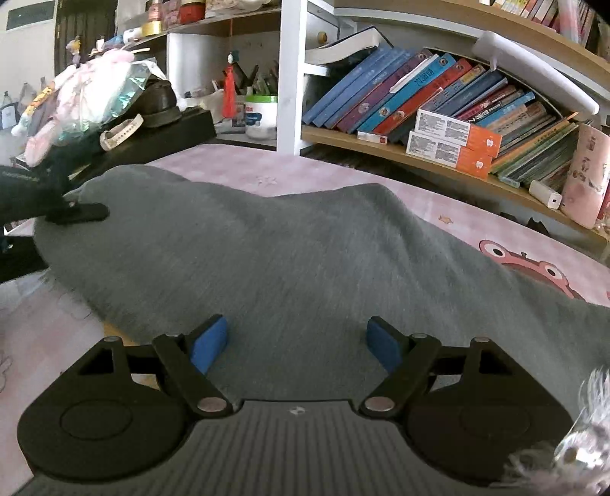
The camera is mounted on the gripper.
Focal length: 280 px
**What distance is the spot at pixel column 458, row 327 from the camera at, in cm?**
Approximately 14.1 cm.

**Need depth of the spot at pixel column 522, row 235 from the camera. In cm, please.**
Approximately 31.3 cm.

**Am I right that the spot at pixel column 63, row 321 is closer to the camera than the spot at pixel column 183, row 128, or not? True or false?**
True.

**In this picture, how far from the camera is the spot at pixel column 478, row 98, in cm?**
Approximately 35.8 cm.

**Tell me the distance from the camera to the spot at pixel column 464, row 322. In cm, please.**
Approximately 14.4 cm.

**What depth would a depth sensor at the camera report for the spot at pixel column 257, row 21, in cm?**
Approximately 51.3 cm.

